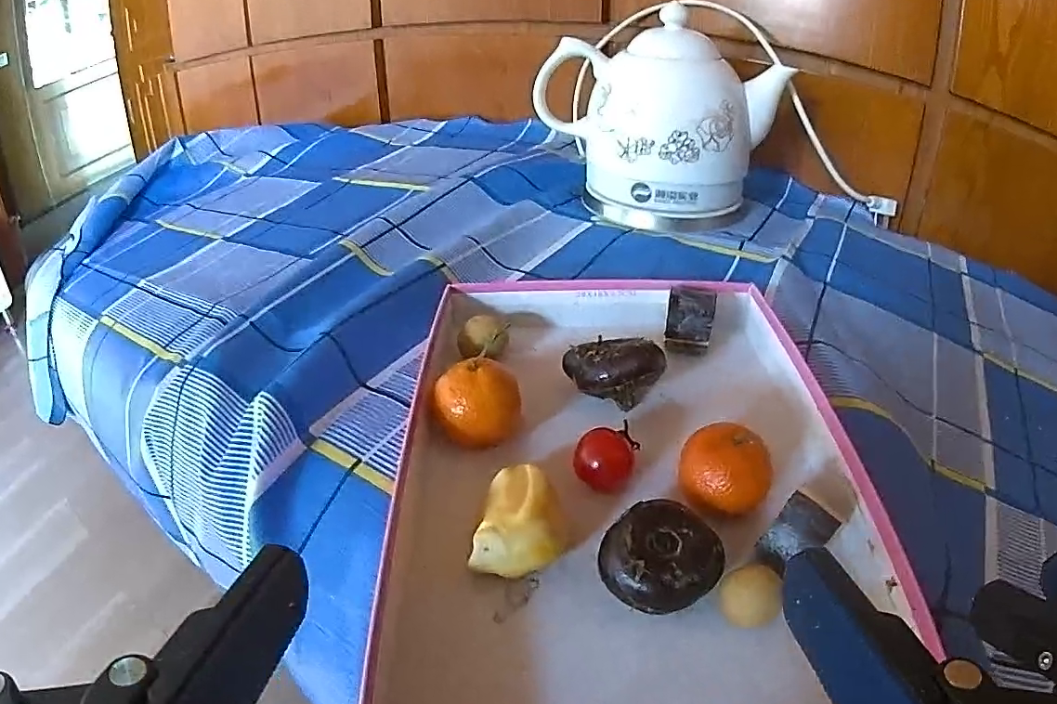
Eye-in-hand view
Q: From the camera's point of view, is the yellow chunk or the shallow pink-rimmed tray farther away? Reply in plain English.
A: Seen from the camera, of the shallow pink-rimmed tray and the yellow chunk the further one is the shallow pink-rimmed tray.
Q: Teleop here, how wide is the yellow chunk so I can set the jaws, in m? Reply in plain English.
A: The real-world width of the yellow chunk is close to 0.029m.
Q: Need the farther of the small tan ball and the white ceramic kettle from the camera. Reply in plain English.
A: Comparing how far the small tan ball and the white ceramic kettle are from the camera, the farther is the white ceramic kettle.
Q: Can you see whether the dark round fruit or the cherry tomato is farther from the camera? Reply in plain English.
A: Between the dark round fruit and the cherry tomato, the one lying at greater depth is the cherry tomato.
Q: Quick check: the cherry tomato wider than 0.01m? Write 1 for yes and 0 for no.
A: 1
